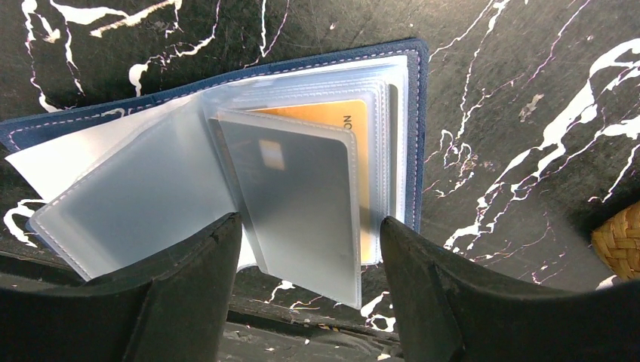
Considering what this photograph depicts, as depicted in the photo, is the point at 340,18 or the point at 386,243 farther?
the point at 386,243

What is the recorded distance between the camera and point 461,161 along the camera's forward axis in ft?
0.504

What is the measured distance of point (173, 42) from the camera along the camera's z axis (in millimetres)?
114

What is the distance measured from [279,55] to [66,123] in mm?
87

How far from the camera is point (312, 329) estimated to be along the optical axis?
244 mm

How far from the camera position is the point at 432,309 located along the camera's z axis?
0.085 meters

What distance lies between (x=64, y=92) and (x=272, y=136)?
0.082 metres

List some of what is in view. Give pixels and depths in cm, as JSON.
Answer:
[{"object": "grey card", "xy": [302, 189], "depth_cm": 12.5}, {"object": "card holder", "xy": [411, 136], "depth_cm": 14.1}, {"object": "sleeved orange card", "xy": [333, 121], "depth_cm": 11.6}]

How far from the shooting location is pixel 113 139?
12.3cm

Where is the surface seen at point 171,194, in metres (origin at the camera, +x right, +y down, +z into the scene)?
(-0.054, 0.004, 0.124)

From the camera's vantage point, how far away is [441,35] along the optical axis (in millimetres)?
119

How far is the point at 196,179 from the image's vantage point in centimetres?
13.1

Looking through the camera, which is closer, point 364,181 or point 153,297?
point 153,297

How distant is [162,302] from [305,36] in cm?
9.5

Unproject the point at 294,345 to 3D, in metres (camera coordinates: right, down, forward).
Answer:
(-0.015, 0.127, 0.255)

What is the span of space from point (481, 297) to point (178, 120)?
110 mm

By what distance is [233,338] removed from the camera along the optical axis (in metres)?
0.241

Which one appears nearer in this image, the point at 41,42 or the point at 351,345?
the point at 41,42
